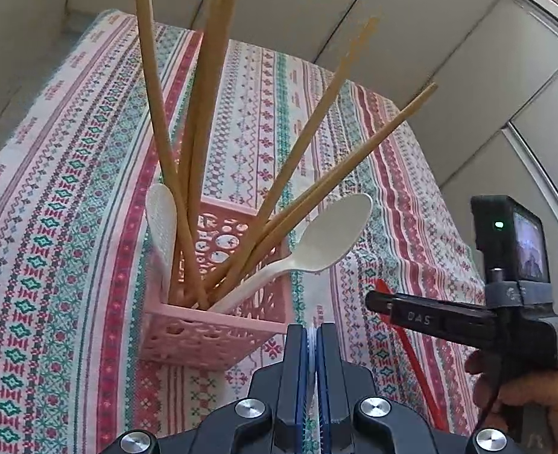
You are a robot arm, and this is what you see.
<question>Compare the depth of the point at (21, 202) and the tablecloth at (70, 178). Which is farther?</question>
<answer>The tablecloth at (70, 178).</answer>
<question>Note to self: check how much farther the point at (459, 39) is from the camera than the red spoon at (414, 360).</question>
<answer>27.0 inches.</answer>
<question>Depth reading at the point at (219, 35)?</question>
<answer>6.2 inches.</answer>
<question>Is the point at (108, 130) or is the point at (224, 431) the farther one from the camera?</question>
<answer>The point at (108, 130).</answer>
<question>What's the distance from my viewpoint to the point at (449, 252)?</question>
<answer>19.3 inches.</answer>
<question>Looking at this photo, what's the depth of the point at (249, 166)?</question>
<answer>16.0 inches.</answer>
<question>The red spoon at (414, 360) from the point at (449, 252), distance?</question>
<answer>8.5 inches.</answer>
